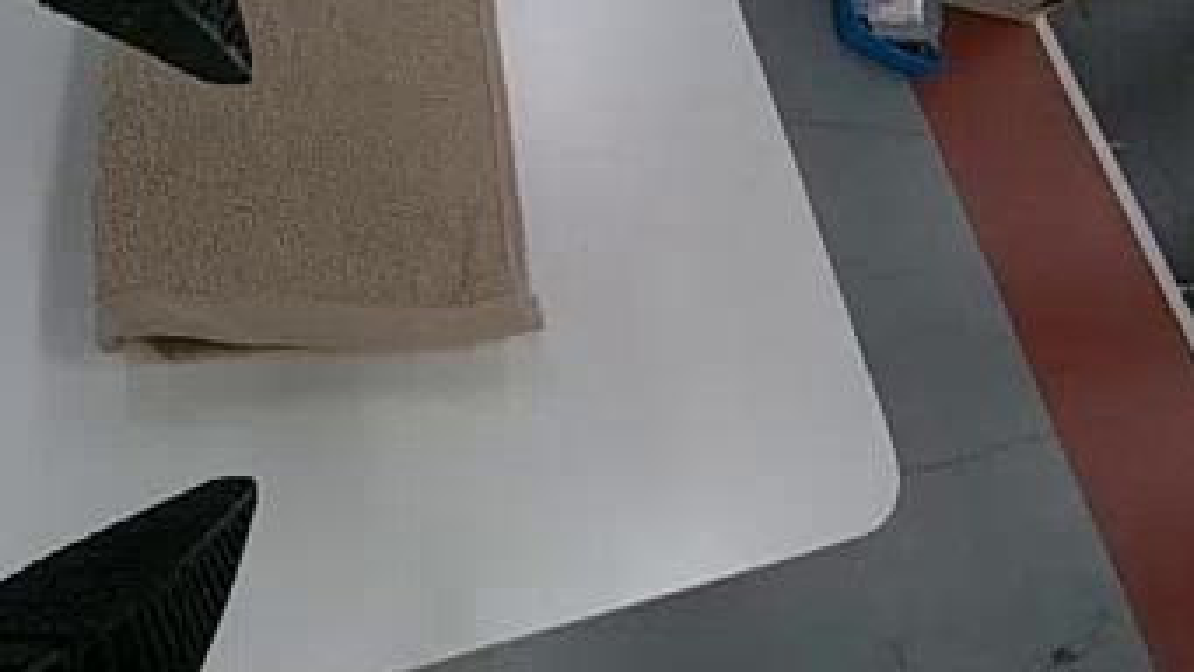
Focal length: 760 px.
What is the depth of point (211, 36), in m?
0.17
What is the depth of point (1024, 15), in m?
2.54
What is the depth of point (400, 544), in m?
0.28
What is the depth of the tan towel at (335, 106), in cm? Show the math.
True size ≈ 16.6 cm
Edges: (106, 106), (502, 106)
Apparent size = 502 - 106 = 396 px
Depth = focal length · true size / apparent size = 760 · 16.6 / 396 = 31.9 cm
